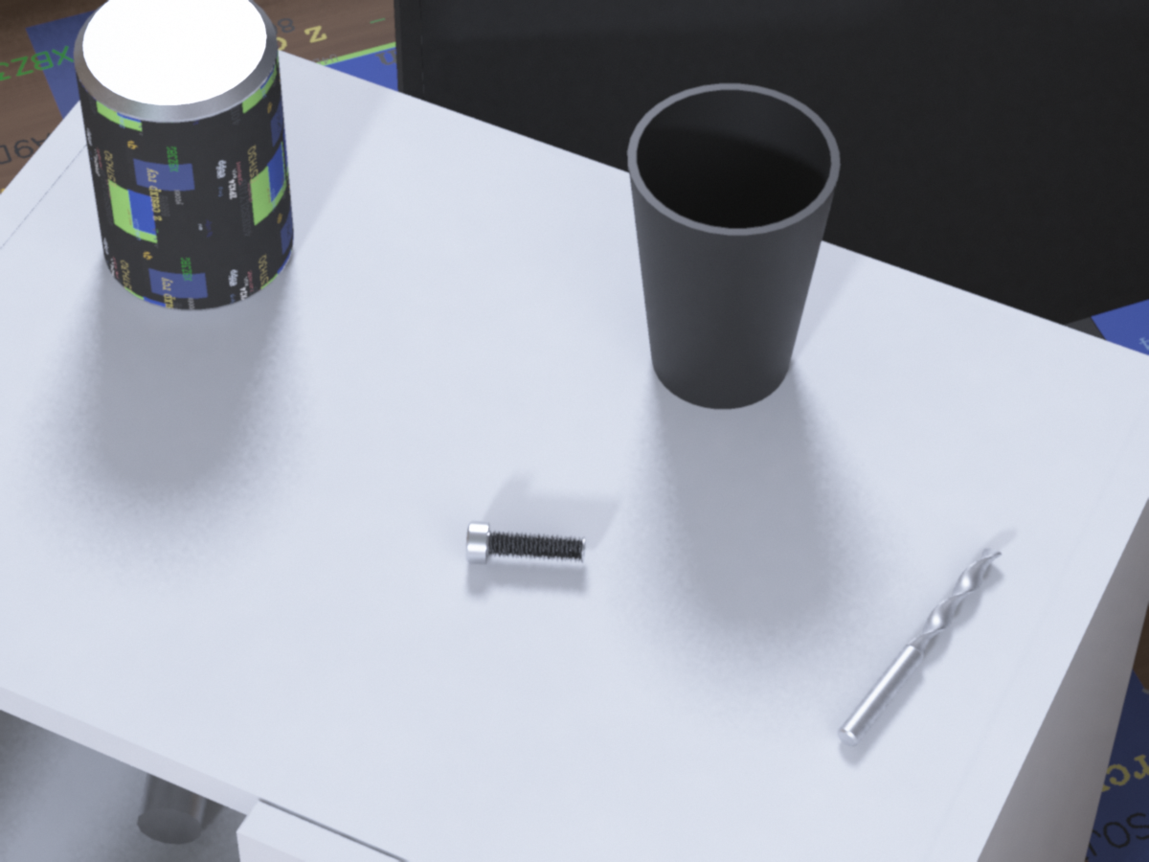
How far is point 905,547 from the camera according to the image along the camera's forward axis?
1.14 metres

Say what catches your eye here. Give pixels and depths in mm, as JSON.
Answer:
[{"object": "bolt", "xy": [518, 545], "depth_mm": 1129}, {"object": "can", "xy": [187, 148], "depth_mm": 1141}]

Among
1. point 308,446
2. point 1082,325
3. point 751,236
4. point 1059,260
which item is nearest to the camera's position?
point 751,236

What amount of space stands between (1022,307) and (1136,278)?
67mm

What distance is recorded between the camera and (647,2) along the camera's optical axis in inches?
53.90

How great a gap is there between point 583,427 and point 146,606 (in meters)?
0.18

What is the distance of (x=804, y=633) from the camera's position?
111.9 centimetres

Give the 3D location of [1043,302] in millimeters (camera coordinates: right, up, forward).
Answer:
(243, 67, 1642)

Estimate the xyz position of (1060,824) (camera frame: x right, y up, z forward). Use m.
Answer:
(0.197, -0.160, 1.285)

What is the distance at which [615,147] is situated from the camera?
143.0 centimetres

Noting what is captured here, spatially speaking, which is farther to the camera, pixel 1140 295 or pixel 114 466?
pixel 1140 295

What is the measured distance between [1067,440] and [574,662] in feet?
0.69

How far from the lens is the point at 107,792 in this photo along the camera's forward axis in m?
1.32

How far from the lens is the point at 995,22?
1464mm

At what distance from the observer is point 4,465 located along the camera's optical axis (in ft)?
3.82

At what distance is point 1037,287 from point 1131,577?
448mm

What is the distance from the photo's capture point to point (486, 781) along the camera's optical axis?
1078mm

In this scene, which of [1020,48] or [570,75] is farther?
[1020,48]
